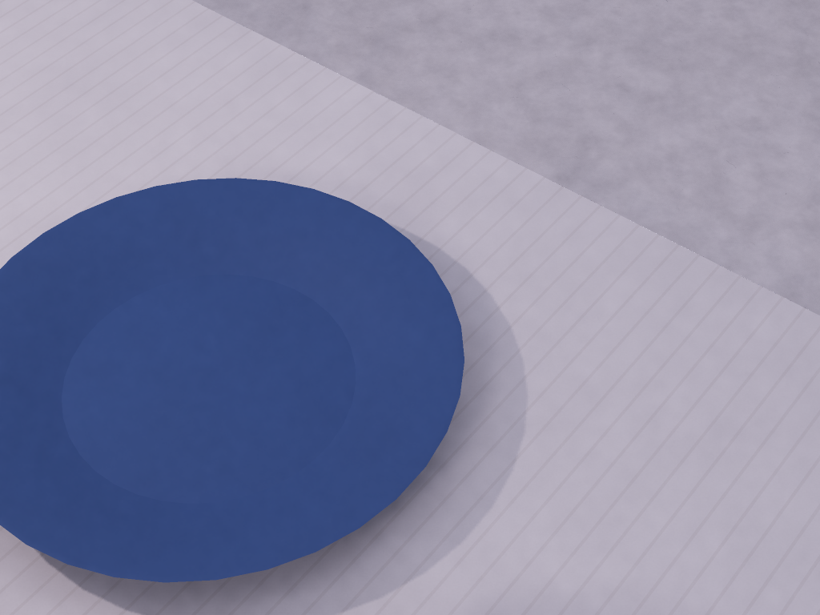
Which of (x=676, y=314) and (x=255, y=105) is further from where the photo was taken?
(x=255, y=105)

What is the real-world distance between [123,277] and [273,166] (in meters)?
0.12

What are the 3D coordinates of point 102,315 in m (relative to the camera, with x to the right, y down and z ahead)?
(-0.161, 0.004, 0.719)

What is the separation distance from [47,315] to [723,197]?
1575mm

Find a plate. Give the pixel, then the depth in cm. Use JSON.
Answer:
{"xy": [217, 379], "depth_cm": 69.0}

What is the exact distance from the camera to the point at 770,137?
7.274 ft

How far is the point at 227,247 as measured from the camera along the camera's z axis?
745mm

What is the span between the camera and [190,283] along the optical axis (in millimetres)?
734

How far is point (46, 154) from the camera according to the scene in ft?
2.66

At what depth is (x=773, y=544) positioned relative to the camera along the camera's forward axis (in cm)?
62.7

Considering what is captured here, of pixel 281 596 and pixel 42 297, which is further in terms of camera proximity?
pixel 42 297

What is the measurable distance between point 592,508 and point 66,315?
28.7 cm

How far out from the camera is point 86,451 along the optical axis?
0.66 m

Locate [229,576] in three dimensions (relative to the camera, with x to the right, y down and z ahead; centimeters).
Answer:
(-7.7, 11.5, 59.1)

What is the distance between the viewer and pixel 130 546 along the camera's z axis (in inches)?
24.05

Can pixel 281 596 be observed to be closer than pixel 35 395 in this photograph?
Yes

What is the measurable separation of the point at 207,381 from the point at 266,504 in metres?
0.08

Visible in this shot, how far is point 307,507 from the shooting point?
62.9 cm
